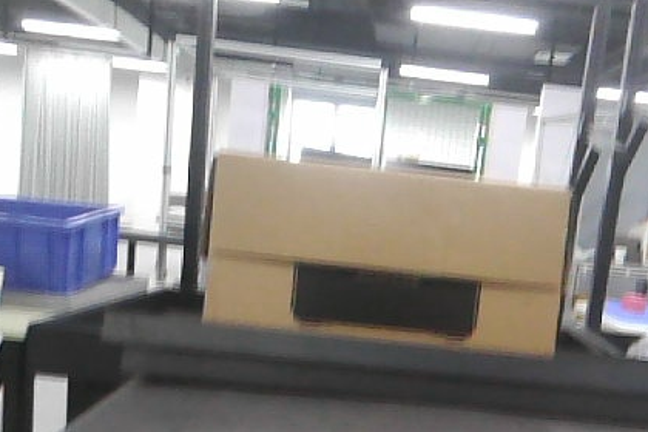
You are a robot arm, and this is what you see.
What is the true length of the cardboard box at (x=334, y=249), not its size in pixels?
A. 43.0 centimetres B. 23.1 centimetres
A
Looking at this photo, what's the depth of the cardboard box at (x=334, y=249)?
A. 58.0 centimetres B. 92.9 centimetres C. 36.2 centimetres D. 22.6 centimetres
B
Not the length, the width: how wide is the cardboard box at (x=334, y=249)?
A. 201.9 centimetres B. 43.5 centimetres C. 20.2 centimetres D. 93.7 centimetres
C
